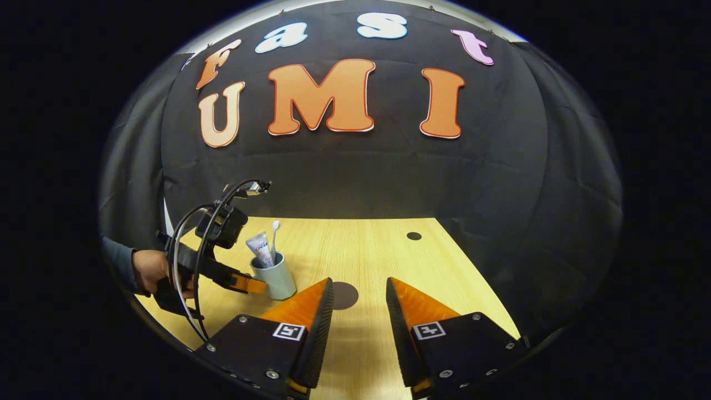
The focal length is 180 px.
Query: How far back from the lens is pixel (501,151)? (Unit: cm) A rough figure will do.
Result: Pixel (501,151) sits about 49 cm away.
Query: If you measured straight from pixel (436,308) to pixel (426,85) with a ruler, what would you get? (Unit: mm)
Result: About 649 mm apart.
